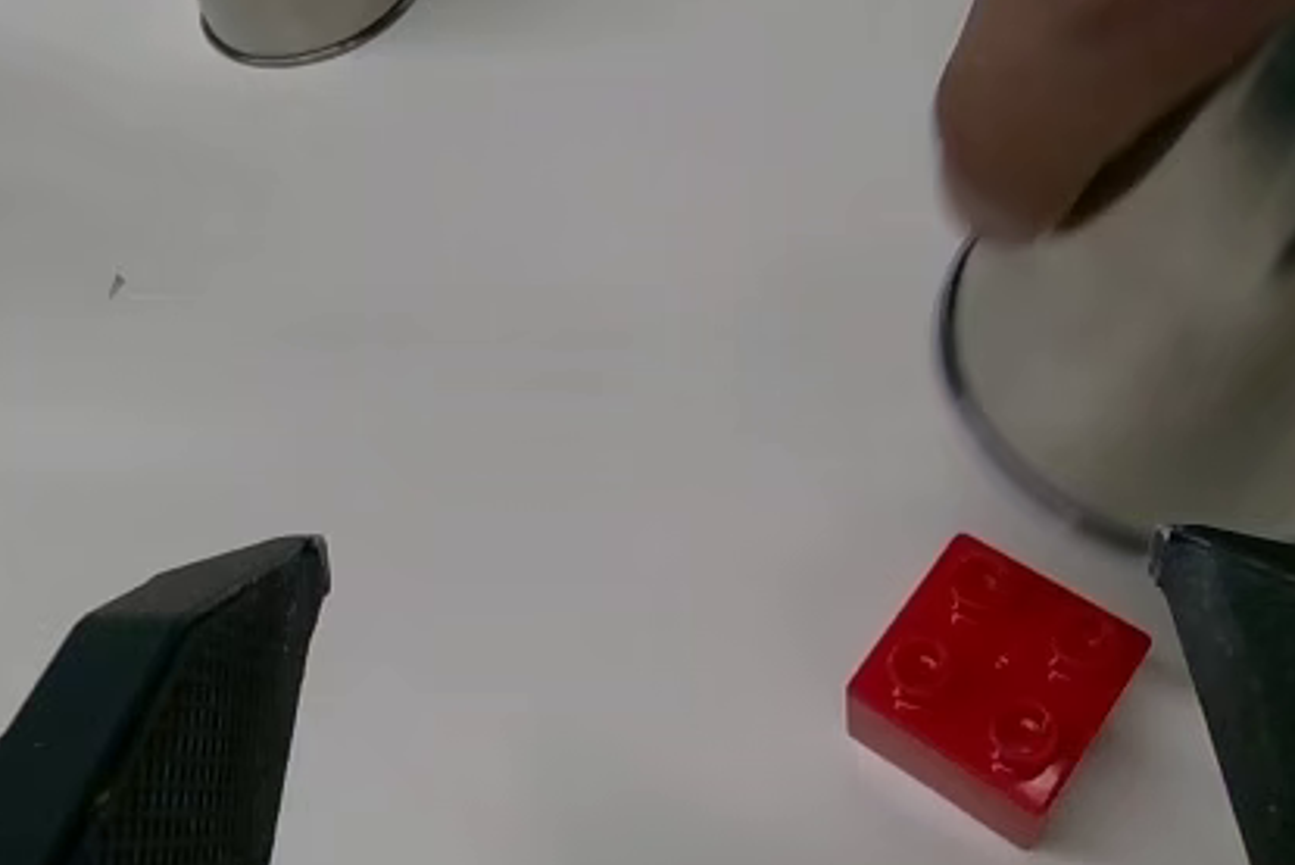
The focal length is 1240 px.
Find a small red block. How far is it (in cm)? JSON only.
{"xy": [1000, 685], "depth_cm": 17.5}
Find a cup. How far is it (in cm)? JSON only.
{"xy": [1224, 354], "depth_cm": 14.8}
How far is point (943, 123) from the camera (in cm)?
10.2
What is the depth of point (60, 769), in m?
0.064
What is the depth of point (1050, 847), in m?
0.178
